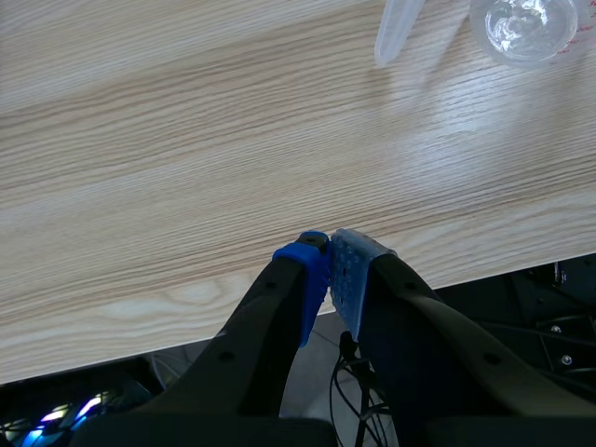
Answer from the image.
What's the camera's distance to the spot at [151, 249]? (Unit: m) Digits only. 0.240
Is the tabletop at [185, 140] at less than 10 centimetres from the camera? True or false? false
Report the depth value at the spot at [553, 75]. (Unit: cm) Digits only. 22.0
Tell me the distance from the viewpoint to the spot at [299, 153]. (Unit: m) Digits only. 0.237
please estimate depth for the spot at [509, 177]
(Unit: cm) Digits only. 21.2
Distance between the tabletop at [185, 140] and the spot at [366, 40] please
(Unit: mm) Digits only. 140
